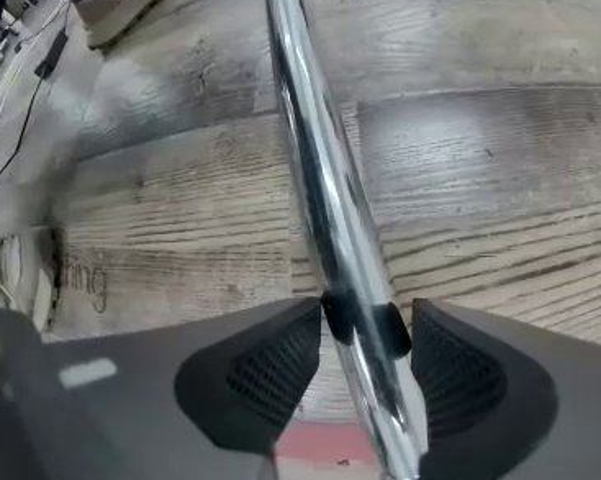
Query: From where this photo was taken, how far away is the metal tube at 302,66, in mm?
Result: 121 mm
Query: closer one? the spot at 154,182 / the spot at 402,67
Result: the spot at 402,67
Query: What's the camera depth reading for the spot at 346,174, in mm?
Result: 129 mm
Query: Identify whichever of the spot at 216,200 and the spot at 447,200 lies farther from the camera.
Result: the spot at 216,200
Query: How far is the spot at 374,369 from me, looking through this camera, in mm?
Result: 114 mm
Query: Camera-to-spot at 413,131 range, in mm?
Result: 137 mm
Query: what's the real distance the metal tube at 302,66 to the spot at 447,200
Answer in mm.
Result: 119 mm
